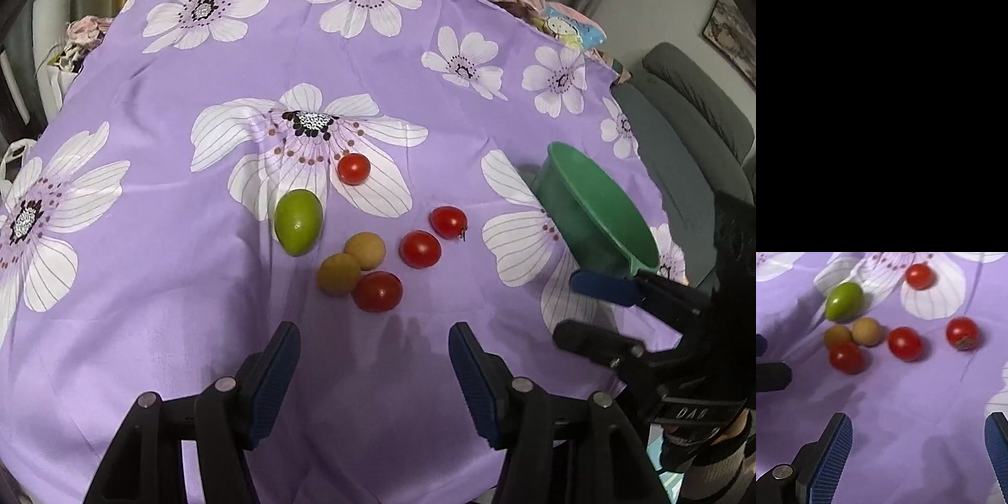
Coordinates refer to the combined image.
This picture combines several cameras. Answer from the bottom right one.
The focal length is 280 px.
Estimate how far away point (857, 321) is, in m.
0.231
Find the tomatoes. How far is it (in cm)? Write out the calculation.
Location: (905, 344)
Edge pixels: (887, 335), (924, 353)
Size in pixels = √((924 - 887)² + (353 - 335)²) = 41 px
Physical size ≈ 3.1 cm
Depth = focal length · physical size / size in pixels = 280 · 3.1 / 41 = 21.2 cm
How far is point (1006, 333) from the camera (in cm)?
21.5
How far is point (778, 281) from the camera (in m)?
0.320
